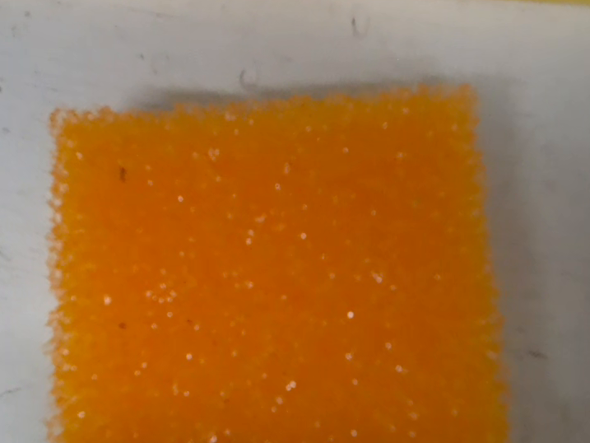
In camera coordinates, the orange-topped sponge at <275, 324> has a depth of 87 millimetres.
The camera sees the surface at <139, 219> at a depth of 91 millimetres.
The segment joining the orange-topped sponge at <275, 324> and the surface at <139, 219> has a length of 27 millimetres.
